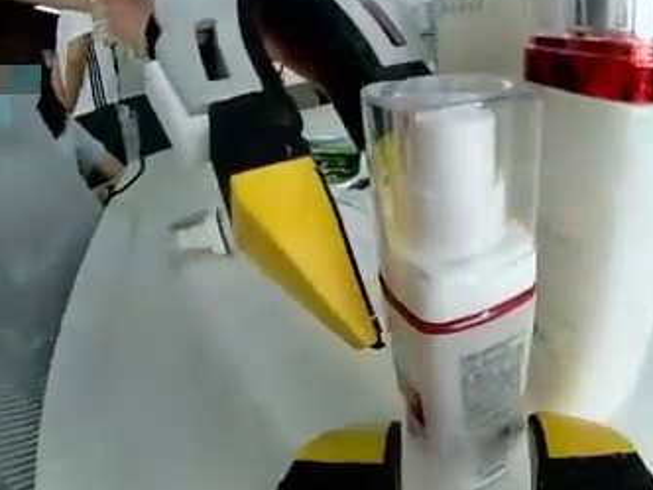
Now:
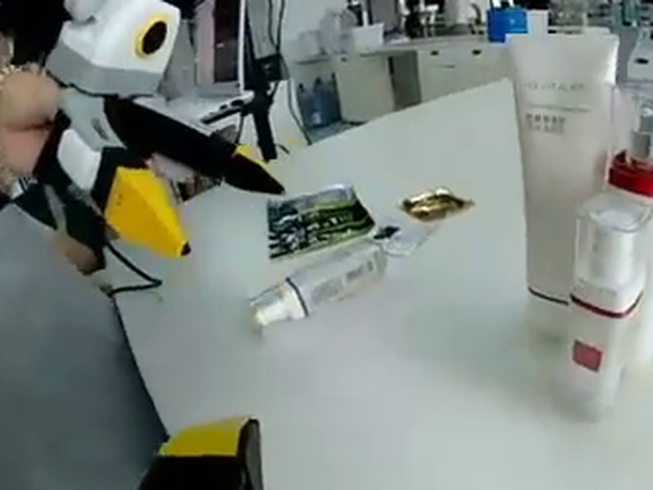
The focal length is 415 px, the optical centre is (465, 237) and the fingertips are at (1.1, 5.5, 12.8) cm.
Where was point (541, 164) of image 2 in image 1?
[456, 64]
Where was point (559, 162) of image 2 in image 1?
[478, 58]
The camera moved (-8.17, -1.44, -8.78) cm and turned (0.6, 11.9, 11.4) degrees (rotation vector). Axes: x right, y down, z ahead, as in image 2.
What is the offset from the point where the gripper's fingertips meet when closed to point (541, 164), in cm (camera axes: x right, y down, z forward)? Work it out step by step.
Match in image 1: (456, 64)
Lens distortion: small
With the camera's turn undone = (456, 64) rotated by (-0.6, -11.9, -11.4) degrees = (334, 77)
Shift in x = 334 - 541 = -207 px
Pixels from centre = 334 - 465 = -131 px
Depth = (focal length × move right - pixels from centre × move ahead) / shift = (415 × (-8.17) - (-131) × (-8.78)) / (-207) = (-3390.55 - 1150.18) / (-207) = -4540.73 / (-207) = 21.9 cm
Right of the camera ≈ 4.1 cm
Down from the camera ≈ -4.0 cm
From the fingertips = (right, down, depth) - fingertips = (4.1, -4.0, 21.9) - (1.1, 5.5, 12.8) = (3.0, -9.5, 9.1) cm
Would closing now pinch that exact spot? no
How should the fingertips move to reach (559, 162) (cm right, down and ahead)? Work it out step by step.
Match in image 1: (478, 58)
Lens distortion: small
With the camera's turn undone = (478, 58) rotated by (-0.6, -11.9, -11.4) degrees = (355, 69)
Shift in x = 355 - 559 = -204 px
Pixels from centre = 355 - 465 = -110 px
Depth = (focal length × move right - pixels from centre × move ahead) / shift = (415 × (-8.17) - (-110) × (-8.78)) / (-204) = (-3390.55 - 965.8) / (-204) = -4356.35 / (-204) = 21.4 cm
Right of the camera ≈ 5.0 cm
Down from the camera ≈ -4.0 cm
From the fingertips = (right, down, depth) - fingertips = (5.0, -4.0, 21.4) - (1.1, 5.5, 12.8) = (3.9, -9.5, 8.6) cm
Would closing now pinch that exact spot? no
